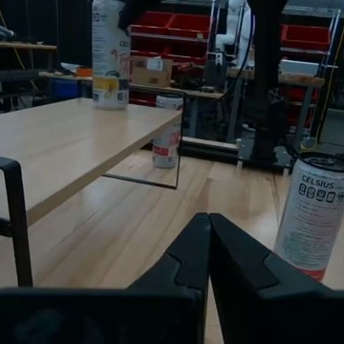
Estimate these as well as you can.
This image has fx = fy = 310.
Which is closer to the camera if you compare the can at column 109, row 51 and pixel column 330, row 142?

Looks like the can at column 109, row 51.

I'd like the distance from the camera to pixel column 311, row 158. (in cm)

Around 30.0 centimeters.

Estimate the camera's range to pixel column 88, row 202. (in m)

I'd say 0.516 meters.

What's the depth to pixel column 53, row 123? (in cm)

Estimated at 38.8 centimeters.

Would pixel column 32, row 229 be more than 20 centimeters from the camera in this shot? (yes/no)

yes

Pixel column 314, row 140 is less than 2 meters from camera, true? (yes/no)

no

